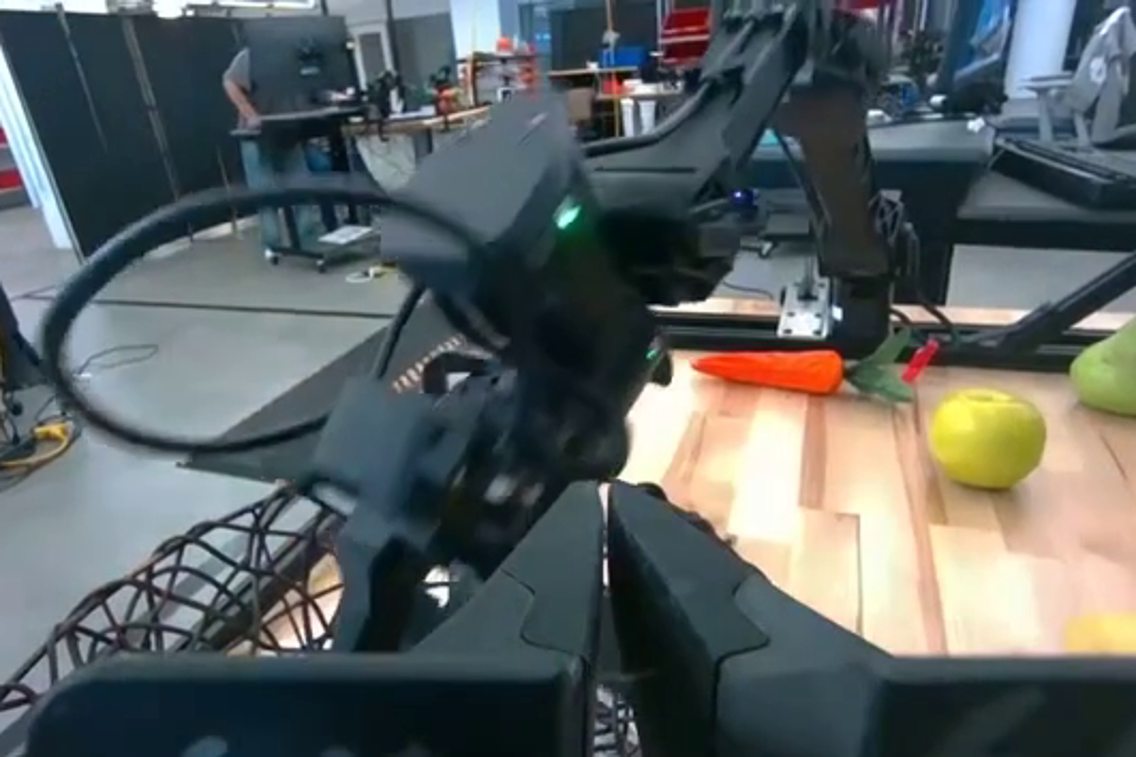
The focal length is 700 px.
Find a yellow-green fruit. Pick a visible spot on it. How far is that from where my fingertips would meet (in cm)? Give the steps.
Where the fingertips would meet: at (605, 514), depth: about 11.0 cm
Yellow-green fruit: at (989, 430), depth: about 50.6 cm
Forward = object depth - fingertip depth = 50.6 - 11.0 = 39.6 cm
Right of the fingertips: about 32.0 cm
Down from the fingertips: about 0.9 cm
Total distance = sqrt(forward^2 + right^2 + down^2) = sqrt(39.6^2 + 32.0^2 + 0.9^2) = 50.9 cm
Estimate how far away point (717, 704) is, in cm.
5.9
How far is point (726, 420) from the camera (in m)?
0.66
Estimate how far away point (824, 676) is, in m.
0.04
